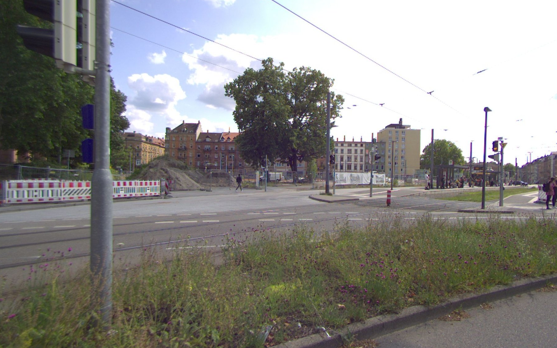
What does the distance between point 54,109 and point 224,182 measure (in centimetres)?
1917

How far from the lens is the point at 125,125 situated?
42404 mm

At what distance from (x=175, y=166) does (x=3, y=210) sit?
2952 cm

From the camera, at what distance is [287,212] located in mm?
11212

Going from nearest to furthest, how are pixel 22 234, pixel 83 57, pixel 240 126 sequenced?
pixel 83 57, pixel 22 234, pixel 240 126

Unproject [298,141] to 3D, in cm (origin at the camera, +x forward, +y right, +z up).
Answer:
(4934, 333, 514)

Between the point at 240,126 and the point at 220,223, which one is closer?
the point at 220,223

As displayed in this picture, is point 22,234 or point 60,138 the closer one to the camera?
point 22,234

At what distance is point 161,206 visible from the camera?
1316 centimetres

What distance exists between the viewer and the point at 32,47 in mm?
2374

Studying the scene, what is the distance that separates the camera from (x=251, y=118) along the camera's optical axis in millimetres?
50534

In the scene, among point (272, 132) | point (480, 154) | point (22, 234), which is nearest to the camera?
point (22, 234)

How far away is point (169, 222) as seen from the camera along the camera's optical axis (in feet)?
28.9

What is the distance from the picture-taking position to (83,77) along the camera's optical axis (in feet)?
8.89

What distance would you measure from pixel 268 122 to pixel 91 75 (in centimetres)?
4614

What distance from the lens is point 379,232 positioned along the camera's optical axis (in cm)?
560

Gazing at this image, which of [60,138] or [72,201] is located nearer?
[72,201]

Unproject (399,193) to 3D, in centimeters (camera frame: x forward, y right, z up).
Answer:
(2388, 965, -152)

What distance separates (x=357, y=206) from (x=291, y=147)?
43.1 meters

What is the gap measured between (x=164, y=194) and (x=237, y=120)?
113ft

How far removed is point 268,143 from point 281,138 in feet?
10.1

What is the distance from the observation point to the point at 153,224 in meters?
8.30

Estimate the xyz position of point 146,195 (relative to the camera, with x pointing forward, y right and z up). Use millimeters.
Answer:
(19750, -8506, -1314)
